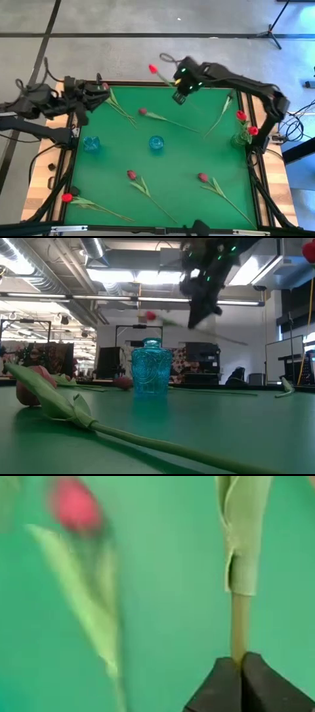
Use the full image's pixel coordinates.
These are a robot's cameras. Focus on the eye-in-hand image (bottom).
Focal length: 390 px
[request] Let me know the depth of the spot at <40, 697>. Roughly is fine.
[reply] 30 centimetres.
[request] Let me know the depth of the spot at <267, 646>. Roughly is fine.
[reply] 27 centimetres.
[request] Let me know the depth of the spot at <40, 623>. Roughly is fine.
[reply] 31 centimetres.
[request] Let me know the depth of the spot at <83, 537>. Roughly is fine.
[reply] 32 centimetres.
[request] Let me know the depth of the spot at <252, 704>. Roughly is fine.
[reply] 8 centimetres.
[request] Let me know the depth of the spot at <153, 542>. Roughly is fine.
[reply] 30 centimetres.
